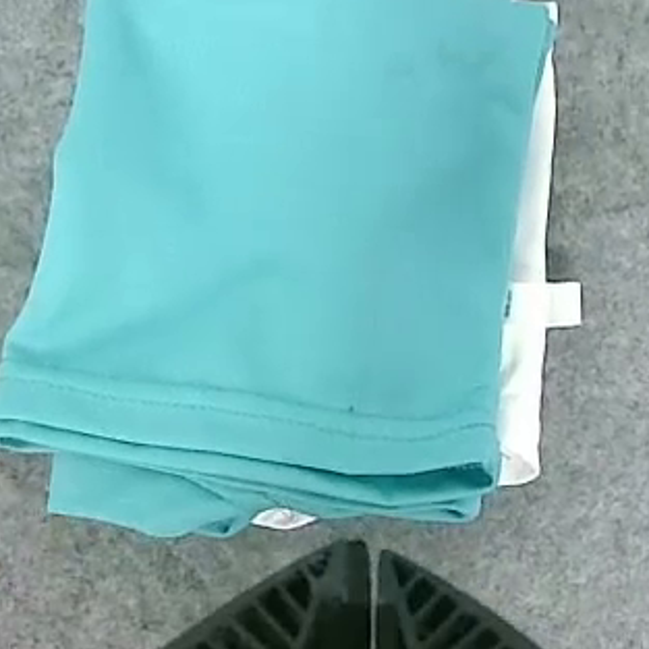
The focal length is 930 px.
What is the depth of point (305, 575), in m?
0.13
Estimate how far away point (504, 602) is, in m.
0.31
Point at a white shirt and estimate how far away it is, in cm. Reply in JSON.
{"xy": [538, 231], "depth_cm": 29.3}
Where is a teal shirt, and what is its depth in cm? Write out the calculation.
Pixel: (293, 231)
Edges: (51, 196), (579, 321)
Size in pixels = √((579 − 51)² + (321 − 196)²) = 543 px
Physical size ≈ 15.9 cm
Depth = focal length × physical size ÷ size in pixels = 930 × 15.9 ÷ 543 = 27.2 cm
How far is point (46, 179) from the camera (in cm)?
30.6
